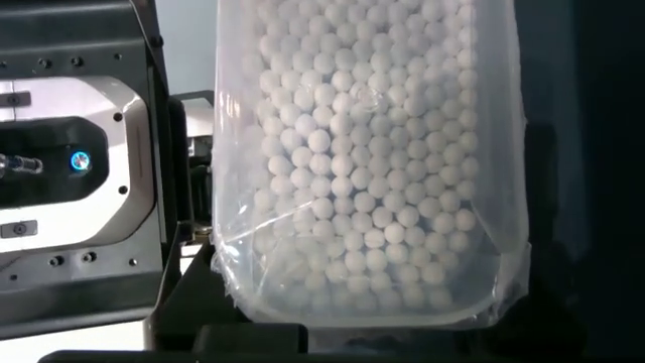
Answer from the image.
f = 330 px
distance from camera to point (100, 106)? about 0.278 m
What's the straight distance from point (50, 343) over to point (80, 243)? about 0.091 m
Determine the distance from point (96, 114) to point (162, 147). about 0.058 m
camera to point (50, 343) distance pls about 0.278 m
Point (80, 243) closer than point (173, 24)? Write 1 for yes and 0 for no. 1
